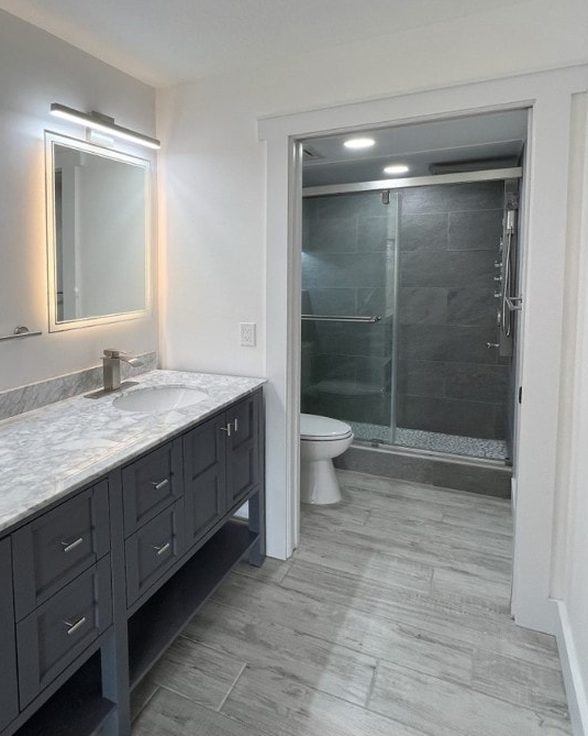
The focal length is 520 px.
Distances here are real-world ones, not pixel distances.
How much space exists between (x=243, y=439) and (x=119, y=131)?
4.49 feet

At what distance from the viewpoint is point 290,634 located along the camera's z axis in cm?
196

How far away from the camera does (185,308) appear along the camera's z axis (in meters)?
2.57

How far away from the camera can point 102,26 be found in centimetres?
194

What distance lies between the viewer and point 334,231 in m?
4.07

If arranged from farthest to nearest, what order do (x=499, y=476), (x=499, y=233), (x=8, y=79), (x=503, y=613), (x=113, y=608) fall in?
(x=499, y=233) → (x=499, y=476) → (x=503, y=613) → (x=8, y=79) → (x=113, y=608)

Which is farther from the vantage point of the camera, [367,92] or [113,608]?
[367,92]

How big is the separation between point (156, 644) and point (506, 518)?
6.66ft

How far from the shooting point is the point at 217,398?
6.76ft

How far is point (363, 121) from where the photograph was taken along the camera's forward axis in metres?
2.11

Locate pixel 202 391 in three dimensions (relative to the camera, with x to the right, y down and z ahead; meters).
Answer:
(-0.39, 0.10, 2.23)

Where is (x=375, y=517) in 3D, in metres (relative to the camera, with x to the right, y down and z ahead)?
(0.45, 0.84, 2.90)

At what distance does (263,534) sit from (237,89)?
2006 millimetres

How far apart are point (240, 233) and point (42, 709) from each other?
6.21 feet

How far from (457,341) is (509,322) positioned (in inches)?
23.7

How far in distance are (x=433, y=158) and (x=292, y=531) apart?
2569 mm

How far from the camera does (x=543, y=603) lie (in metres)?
1.99

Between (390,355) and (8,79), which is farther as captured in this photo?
(390,355)

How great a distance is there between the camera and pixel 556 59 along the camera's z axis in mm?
1808

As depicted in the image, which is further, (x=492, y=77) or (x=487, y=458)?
(x=487, y=458)

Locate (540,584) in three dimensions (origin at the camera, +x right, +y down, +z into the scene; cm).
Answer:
(94, 83, 199)

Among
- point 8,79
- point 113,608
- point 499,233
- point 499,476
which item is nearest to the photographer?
point 113,608

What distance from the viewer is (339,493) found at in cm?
312
